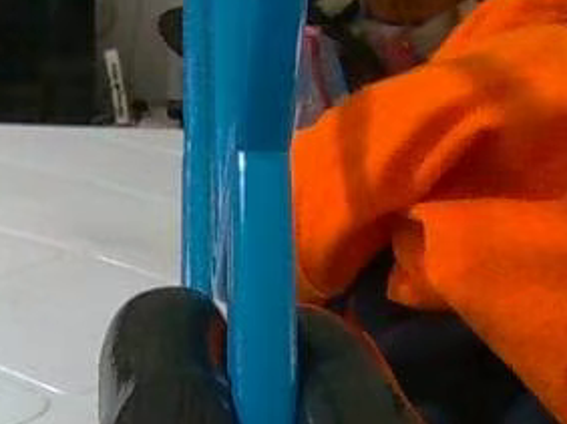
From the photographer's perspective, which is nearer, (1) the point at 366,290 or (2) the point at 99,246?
(1) the point at 366,290

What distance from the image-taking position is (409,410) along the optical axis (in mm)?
74

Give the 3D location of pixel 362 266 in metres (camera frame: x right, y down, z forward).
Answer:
(0.025, 0.018, 0.270)

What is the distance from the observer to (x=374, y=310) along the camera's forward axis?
0.266 m

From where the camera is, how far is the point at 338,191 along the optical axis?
0.264 meters

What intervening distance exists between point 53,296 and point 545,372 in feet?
0.808

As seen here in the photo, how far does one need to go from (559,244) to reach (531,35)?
0.231 ft

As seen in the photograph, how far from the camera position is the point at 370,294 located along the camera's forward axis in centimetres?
26.8

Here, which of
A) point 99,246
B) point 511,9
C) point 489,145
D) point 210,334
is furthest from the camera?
point 99,246

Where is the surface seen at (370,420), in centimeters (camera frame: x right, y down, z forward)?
(0.7, 1.8, 7.0)

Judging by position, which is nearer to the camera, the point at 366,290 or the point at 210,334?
the point at 210,334

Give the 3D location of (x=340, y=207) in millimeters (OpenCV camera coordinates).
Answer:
(17, -1, 262)

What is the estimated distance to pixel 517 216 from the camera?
22.5 centimetres

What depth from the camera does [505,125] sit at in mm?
224

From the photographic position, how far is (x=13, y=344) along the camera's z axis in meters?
0.332

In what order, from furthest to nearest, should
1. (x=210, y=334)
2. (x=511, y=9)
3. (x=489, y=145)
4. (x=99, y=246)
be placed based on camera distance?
(x=99, y=246)
(x=511, y=9)
(x=489, y=145)
(x=210, y=334)

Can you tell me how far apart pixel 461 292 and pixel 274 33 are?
15.9cm

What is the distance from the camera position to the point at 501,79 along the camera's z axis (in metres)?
0.234

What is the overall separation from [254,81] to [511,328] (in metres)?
0.153

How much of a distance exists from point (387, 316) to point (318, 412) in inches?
7.57

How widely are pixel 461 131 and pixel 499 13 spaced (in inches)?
4.42

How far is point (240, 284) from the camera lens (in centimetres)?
7.7

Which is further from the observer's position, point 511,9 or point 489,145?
point 511,9
